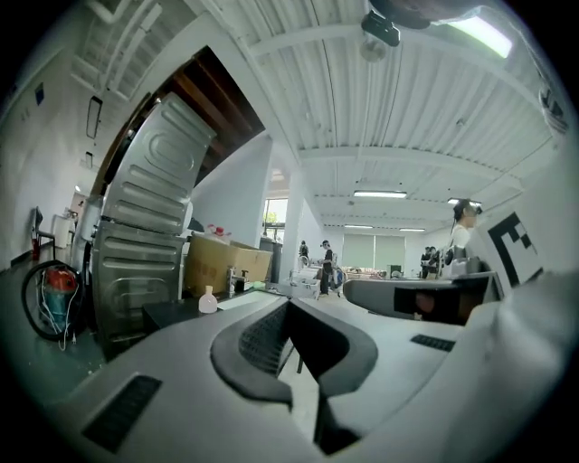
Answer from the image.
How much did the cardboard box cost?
The photo can't show what the cardboard box cost.

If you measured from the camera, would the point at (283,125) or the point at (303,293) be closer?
The point at (303,293).

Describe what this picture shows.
A wide fisheye view from a gripper shows a large white-ceilinged room with stacked metal appliances, a cardboard box, a small pale bottle on a dark surface and several people in the background.

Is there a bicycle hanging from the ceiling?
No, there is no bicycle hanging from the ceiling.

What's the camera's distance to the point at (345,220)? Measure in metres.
4.76 metres.

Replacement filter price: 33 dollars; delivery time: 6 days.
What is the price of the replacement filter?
The replacement filter costs 33 dollars.

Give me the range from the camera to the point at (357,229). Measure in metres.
5.00 metres.

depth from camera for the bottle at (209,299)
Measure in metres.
0.48 metres.

